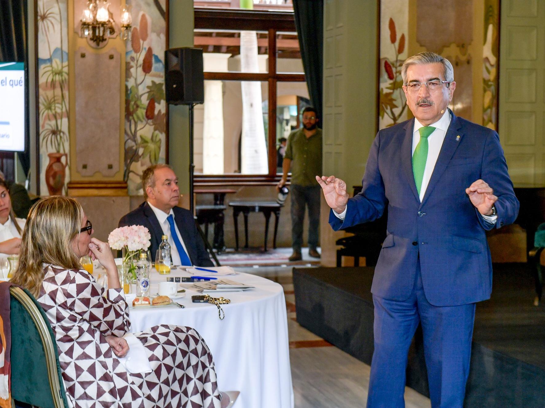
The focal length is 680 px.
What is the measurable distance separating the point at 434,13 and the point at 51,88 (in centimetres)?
416

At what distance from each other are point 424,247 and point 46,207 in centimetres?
135

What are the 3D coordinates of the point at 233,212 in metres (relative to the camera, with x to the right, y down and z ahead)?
(-0.57, 0.12, 9.95)

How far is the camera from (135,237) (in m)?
3.06

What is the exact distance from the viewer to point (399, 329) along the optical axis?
257cm

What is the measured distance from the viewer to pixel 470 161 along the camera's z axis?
245 centimetres

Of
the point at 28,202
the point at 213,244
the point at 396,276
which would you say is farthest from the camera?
the point at 213,244

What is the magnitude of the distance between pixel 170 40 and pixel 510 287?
463 cm

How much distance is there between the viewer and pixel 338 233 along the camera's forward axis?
800cm

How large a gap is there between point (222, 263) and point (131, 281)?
18.7ft

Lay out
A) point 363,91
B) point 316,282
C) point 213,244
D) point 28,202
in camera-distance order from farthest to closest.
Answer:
point 213,244 → point 363,91 → point 28,202 → point 316,282

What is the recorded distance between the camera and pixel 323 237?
325 inches

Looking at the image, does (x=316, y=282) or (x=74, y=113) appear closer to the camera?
(x=316, y=282)

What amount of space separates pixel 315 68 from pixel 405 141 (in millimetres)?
6978

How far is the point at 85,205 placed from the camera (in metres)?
7.18

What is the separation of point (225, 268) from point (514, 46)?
15.6 feet

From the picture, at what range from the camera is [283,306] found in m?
3.05

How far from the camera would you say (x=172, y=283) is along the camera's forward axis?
2.88 meters

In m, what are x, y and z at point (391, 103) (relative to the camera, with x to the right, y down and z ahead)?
(1.35, -1.14, 7.67)

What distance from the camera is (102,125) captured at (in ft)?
23.7

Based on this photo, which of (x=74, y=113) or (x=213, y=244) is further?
(x=213, y=244)

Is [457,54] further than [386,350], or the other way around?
[457,54]

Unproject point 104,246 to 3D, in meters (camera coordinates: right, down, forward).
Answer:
(-0.64, 0.16, 2.60)
